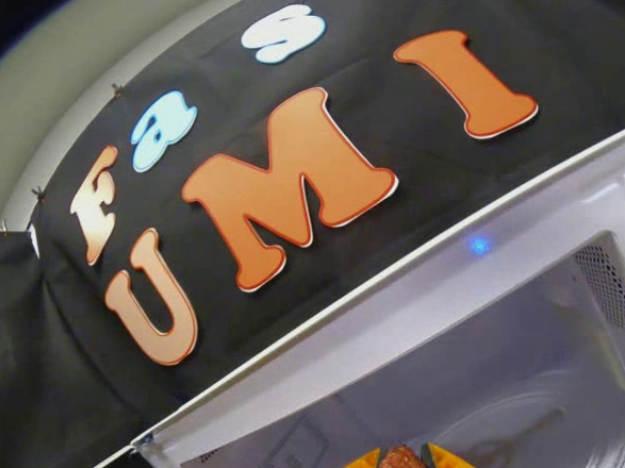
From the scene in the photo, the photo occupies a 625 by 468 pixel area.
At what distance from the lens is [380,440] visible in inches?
13.20

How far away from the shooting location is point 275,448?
23.9 centimetres

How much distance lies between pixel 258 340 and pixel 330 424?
32.0 cm

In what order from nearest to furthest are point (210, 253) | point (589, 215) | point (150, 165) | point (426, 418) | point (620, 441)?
point (589, 215) → point (620, 441) → point (426, 418) → point (210, 253) → point (150, 165)

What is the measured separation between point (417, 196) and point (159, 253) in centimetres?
55.8

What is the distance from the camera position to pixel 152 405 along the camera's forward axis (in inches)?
27.98

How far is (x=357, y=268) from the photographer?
0.562 metres

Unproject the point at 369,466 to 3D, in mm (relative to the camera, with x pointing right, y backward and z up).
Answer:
(16, -98, -97)

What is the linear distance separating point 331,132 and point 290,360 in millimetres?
546

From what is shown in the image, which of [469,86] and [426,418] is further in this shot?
[469,86]

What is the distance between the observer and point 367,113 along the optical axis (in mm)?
578

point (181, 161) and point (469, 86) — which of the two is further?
point (181, 161)

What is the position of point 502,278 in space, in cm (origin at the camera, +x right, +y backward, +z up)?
(6.2, -9.8, -1.5)

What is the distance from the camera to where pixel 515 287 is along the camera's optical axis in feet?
0.316

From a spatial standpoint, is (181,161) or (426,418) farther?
(181,161)

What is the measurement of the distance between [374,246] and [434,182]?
157 mm

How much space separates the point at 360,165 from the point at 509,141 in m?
0.259

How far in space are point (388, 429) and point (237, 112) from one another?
70.5 cm

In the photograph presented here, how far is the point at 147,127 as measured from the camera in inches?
31.24

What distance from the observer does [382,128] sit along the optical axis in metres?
0.567

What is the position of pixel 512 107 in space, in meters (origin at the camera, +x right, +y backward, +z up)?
(0.325, -0.491, 0.277)

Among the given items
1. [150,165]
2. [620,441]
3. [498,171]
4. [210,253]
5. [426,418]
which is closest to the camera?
[620,441]

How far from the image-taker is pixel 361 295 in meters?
0.112
